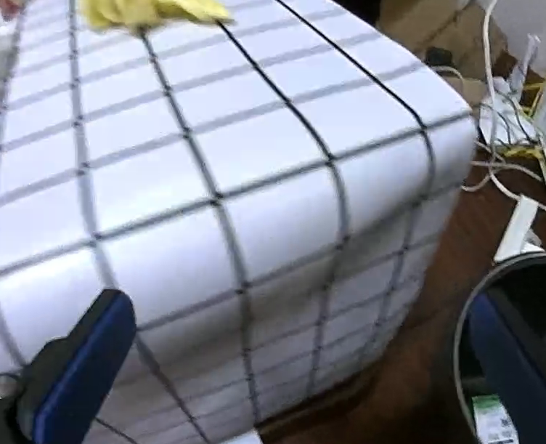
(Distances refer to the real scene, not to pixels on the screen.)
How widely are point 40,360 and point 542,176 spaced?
886 mm

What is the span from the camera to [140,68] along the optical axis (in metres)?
0.22

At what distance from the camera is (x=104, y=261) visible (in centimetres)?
14.5

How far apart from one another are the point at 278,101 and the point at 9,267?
0.13 metres

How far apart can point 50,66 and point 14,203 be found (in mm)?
114

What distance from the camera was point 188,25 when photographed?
0.814 ft

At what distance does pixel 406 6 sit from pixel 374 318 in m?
0.88

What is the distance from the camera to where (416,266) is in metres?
0.25

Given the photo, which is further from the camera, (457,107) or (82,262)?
(457,107)

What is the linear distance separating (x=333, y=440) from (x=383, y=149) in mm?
428

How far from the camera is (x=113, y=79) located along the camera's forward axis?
21.2cm

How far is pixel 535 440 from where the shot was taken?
0.230 ft

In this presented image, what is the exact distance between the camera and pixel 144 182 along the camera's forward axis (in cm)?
16.1

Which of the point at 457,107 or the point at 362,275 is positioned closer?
the point at 457,107

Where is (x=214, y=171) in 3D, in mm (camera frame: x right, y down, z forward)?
(-22, -18, 163)

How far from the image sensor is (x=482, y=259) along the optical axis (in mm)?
644

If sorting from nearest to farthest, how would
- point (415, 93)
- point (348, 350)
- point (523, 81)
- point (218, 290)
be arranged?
point (218, 290), point (415, 93), point (348, 350), point (523, 81)

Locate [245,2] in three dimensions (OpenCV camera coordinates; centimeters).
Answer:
(-1.9, -14.2, 26.5)

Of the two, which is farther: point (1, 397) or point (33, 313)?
point (33, 313)

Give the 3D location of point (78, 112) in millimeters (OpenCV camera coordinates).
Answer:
(-95, -50, 195)

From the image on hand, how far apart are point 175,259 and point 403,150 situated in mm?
99

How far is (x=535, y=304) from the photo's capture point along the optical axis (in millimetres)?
406

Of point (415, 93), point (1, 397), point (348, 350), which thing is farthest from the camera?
point (348, 350)
